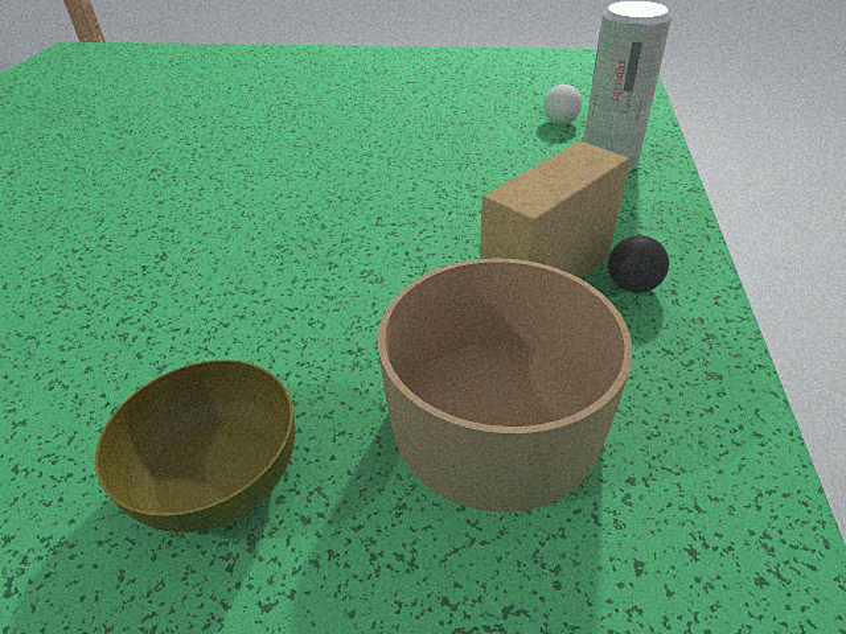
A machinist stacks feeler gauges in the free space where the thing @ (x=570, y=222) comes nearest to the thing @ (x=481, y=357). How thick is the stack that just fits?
2.1 cm.

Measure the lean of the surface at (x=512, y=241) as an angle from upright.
0°.

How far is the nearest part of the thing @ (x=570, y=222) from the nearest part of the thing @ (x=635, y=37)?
10.9 cm.

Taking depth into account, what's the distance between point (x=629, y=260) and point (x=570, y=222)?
5.2 cm.

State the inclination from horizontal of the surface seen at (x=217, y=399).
60°.

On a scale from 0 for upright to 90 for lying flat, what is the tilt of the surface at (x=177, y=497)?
90°.

